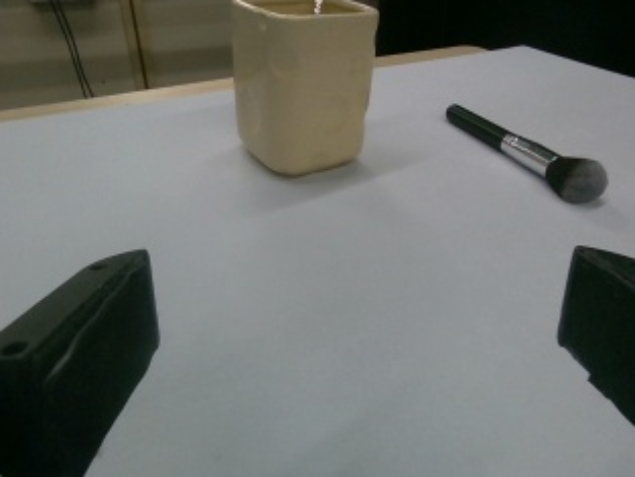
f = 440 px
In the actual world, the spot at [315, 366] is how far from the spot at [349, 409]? Around 2.5 centimetres, point to point.
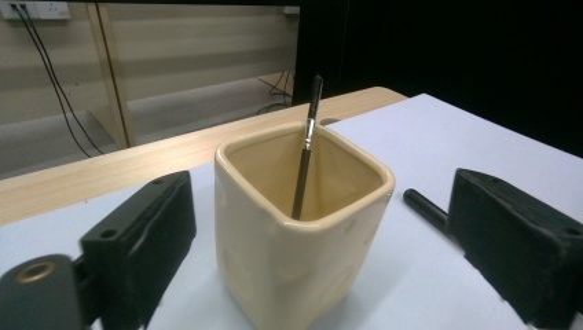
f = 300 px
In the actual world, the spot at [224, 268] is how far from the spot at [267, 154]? Around 8.0 centimetres, point to point.
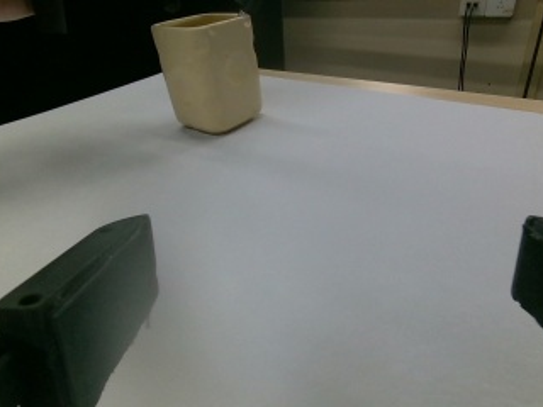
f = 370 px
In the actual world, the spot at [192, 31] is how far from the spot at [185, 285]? Around 23.7 centimetres, point to point.
